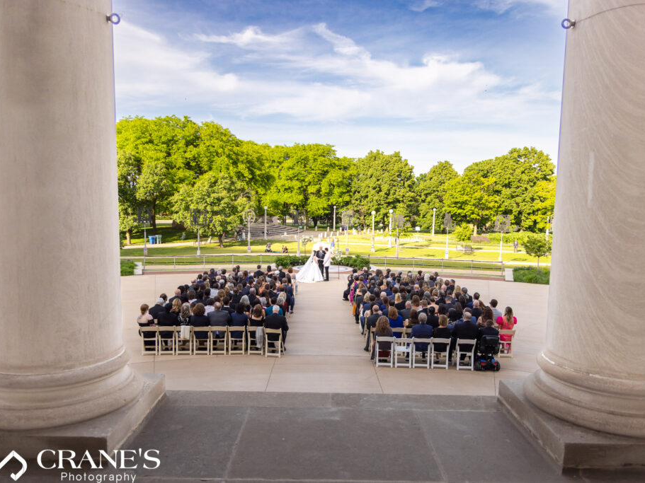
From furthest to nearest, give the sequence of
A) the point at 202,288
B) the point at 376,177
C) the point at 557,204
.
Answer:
the point at 376,177 → the point at 202,288 → the point at 557,204

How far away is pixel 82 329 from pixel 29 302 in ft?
1.78

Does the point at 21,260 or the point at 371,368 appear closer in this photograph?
the point at 21,260

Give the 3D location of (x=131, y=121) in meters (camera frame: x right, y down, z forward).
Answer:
(-24.39, -15.29, 59.80)

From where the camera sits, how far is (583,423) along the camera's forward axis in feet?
14.6

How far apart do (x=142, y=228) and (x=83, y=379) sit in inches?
2416

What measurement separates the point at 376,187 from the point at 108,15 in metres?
72.3

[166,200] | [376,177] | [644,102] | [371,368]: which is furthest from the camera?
[376,177]

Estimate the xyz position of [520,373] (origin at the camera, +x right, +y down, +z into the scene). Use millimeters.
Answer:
(4619, 3084, 10623)

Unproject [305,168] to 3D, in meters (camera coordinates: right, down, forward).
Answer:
(-2.80, -12.14, 77.06)

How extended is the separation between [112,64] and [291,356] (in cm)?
803

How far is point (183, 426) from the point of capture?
17.0ft

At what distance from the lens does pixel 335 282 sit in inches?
1042

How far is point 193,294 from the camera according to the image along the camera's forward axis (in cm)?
1502

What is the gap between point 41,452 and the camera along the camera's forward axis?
437 centimetres

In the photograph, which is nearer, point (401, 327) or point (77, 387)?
point (77, 387)

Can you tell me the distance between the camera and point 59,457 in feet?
14.3

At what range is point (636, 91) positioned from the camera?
425 cm

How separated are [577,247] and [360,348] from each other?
8.40 meters

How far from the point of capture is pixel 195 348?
11.5 meters

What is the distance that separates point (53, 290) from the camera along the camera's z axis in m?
4.57

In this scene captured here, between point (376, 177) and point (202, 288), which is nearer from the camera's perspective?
point (202, 288)

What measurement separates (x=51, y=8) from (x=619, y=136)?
550 centimetres
